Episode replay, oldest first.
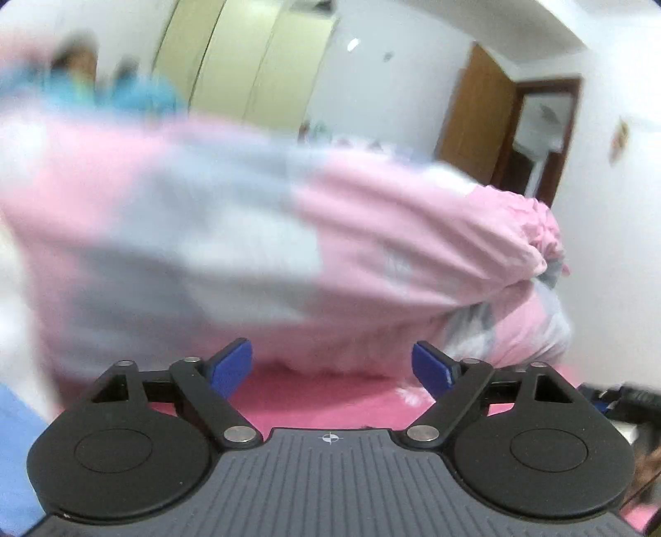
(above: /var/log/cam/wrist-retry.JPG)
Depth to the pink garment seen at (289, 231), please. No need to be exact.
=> Its depth is about 29 cm.
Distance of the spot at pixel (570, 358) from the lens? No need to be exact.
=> Estimated at 128 cm.
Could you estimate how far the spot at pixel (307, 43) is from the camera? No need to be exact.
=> 149 cm from the camera.
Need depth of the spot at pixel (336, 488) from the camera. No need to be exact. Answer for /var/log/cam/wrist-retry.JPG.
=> 5 cm.
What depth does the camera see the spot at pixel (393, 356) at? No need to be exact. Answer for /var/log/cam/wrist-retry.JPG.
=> Around 47 cm.
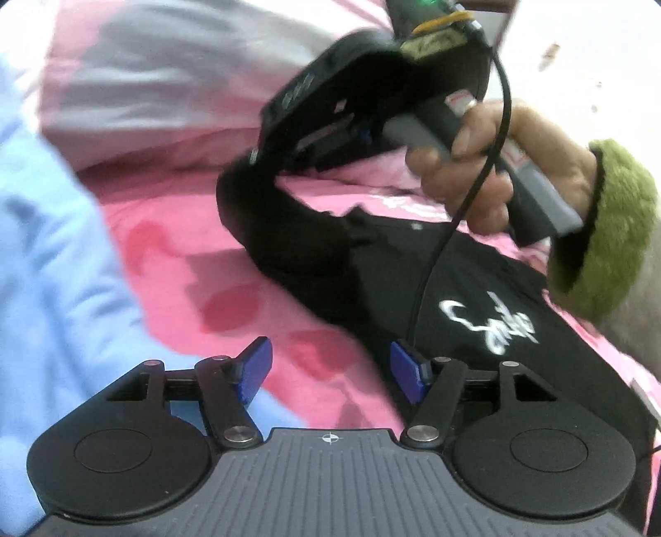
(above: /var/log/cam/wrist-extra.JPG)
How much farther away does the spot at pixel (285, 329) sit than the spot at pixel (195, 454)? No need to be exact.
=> 16 cm farther.
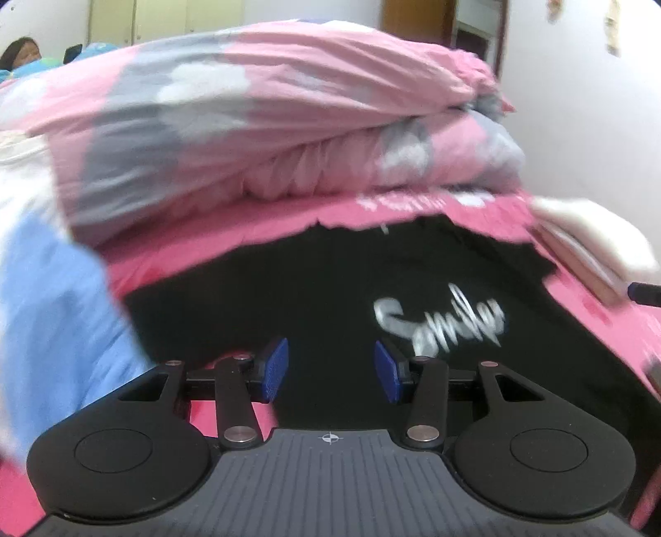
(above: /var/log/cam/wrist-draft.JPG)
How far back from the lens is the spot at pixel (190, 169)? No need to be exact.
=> Close to 38 cm.
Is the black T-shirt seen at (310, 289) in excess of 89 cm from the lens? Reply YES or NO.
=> NO.
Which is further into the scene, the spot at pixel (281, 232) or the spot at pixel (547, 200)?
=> It's the spot at pixel (547, 200).
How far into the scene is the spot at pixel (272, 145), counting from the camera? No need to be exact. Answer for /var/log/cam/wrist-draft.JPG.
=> 43 cm or so.
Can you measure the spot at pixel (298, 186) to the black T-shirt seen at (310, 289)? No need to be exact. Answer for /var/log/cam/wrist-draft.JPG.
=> Somewhere around 25 cm.
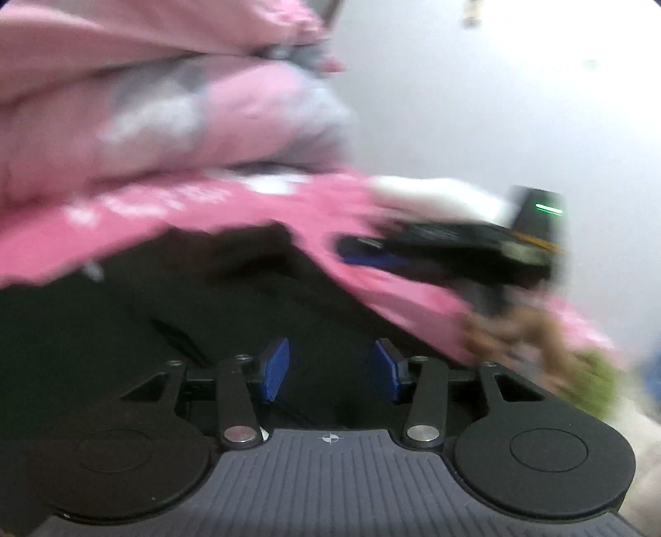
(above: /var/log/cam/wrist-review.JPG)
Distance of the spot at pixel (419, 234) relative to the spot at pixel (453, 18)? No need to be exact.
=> That's roughly 153 cm.
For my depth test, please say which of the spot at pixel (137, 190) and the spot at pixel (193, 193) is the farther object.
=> the spot at pixel (193, 193)
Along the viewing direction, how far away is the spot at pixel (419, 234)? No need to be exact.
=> Roughly 20 cm from the viewpoint.
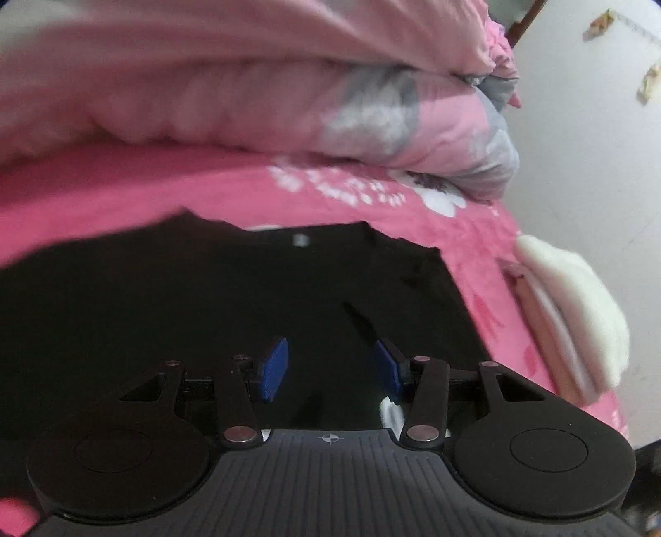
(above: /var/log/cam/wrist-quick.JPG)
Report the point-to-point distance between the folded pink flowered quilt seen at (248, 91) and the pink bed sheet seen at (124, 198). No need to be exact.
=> roughly 16 cm
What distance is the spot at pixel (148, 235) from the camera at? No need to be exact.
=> Close to 22 cm.
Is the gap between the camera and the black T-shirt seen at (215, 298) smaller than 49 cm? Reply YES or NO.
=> YES.
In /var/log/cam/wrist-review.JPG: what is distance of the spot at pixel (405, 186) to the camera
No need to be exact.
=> The depth is 39 cm.
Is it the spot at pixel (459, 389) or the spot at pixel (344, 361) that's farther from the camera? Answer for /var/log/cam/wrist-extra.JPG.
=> I think the spot at pixel (344, 361).
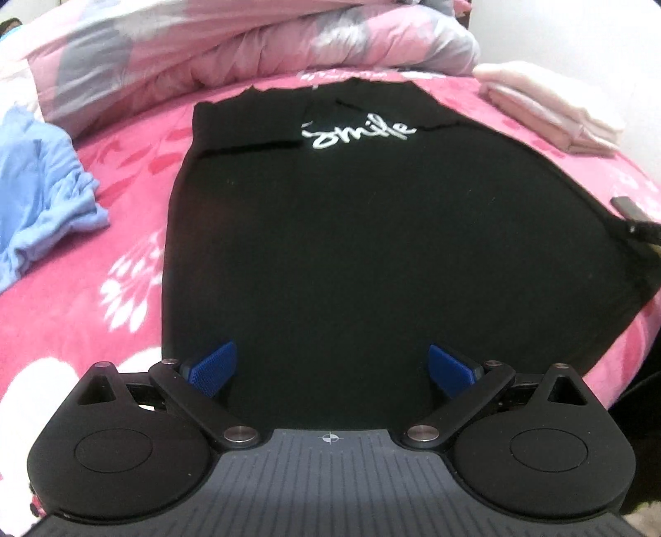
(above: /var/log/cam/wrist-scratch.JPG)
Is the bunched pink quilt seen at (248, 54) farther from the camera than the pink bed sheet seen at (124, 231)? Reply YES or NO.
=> YES.
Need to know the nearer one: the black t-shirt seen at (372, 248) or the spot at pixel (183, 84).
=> That's the black t-shirt seen at (372, 248).
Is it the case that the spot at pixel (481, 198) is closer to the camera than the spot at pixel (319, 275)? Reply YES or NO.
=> NO.
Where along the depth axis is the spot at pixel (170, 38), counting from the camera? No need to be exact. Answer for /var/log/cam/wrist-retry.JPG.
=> I'd say 131 cm.
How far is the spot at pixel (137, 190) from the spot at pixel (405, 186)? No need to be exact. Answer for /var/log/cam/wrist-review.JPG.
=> The distance is about 34 cm.
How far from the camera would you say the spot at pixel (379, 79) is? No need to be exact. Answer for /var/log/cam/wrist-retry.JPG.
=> Approximately 196 cm.
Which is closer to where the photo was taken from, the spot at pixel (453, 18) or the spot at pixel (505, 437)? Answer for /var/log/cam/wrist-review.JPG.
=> The closer one is the spot at pixel (505, 437).
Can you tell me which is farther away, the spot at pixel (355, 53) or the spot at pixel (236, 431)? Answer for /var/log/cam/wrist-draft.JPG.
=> The spot at pixel (355, 53).
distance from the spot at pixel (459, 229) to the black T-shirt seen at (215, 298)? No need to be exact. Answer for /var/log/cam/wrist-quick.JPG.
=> Roughly 41 cm in a straight line.
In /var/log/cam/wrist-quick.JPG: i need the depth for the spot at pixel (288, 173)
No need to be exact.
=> Around 36 cm.
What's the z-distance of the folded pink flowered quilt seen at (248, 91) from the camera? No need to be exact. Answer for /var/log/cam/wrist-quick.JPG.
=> Roughly 27 cm.
